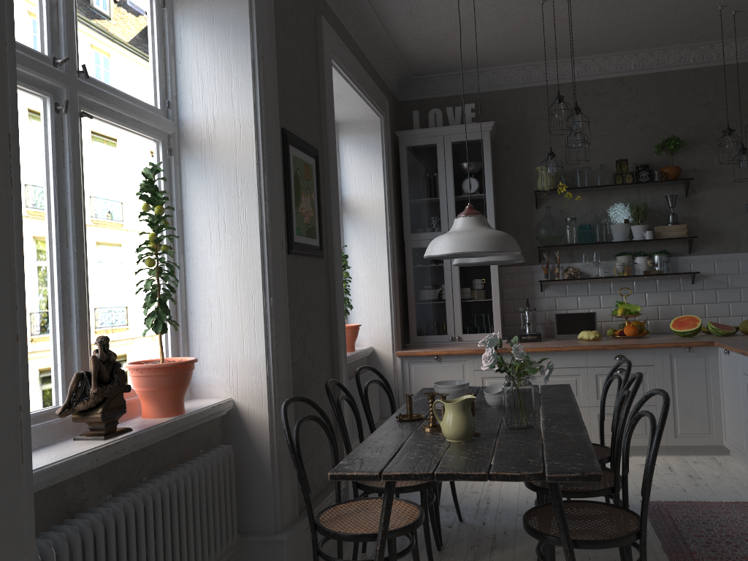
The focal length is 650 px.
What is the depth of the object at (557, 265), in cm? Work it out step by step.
Edges: (557, 250), (557, 280)
Actual size ≈ 26.0 cm
Apparent size = 280 - 250 = 30 px
Depth = focal length × actual size / apparent size = 650 × 26.0 / 30 = 563.3 cm
